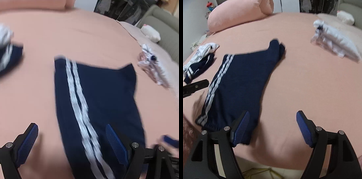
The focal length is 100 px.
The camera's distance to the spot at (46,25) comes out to 34 cm.
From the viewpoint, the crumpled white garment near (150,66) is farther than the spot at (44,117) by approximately 23 cm.
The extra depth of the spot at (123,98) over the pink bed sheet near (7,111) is 9 cm.
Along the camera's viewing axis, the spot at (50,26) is 35 cm out.
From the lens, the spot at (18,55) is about 17 cm away.
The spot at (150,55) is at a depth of 37 cm.
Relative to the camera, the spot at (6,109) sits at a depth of 12 cm.
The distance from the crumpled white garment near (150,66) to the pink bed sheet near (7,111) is 49 cm.
